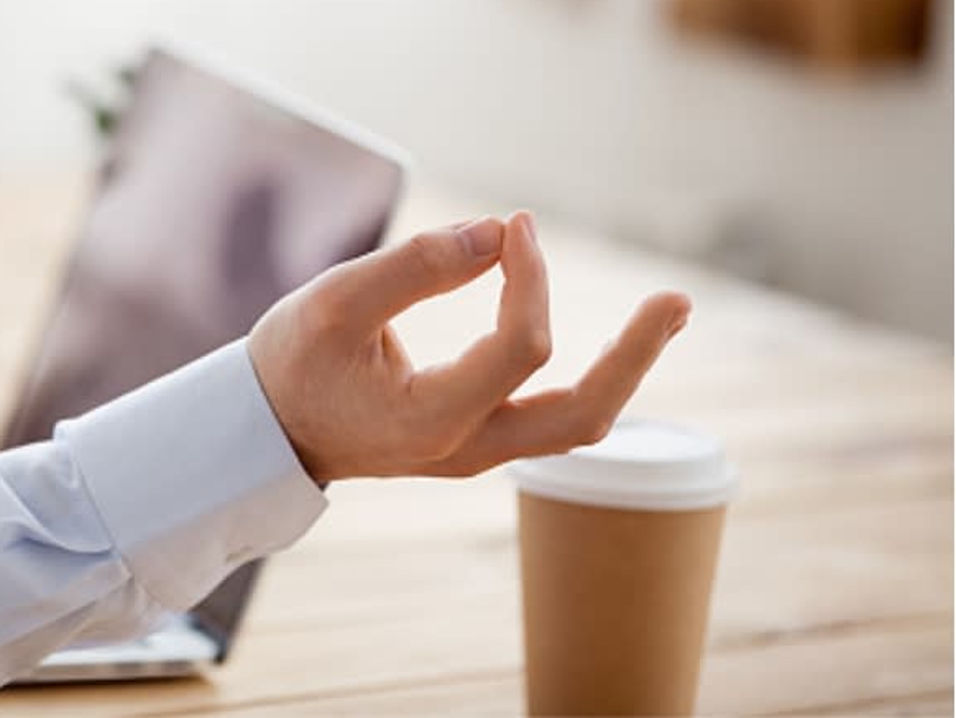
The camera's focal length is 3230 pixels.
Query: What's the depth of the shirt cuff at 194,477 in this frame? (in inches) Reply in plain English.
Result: The shirt cuff at 194,477 sits 48.0 inches from the camera.
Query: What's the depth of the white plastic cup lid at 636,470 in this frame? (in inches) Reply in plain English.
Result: The white plastic cup lid at 636,470 sits 53.4 inches from the camera.
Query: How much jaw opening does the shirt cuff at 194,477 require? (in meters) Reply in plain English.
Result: Side to side, the width of the shirt cuff at 194,477 is about 0.076 meters.
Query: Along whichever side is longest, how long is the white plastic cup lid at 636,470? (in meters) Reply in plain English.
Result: The actual length of the white plastic cup lid at 636,470 is close to 0.094 meters.
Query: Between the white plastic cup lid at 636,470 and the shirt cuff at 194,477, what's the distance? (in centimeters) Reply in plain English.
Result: A straight line from the white plastic cup lid at 636,470 to the shirt cuff at 194,477 would be 22.9 centimeters long.
